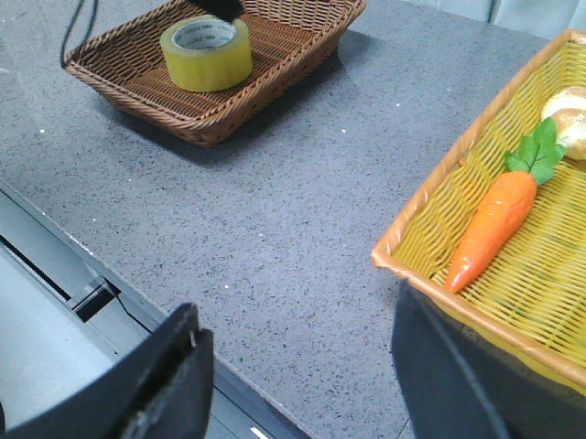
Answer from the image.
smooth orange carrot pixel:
[494, 223]
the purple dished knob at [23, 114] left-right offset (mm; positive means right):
Purple dished knob not visible.
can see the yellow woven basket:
1.
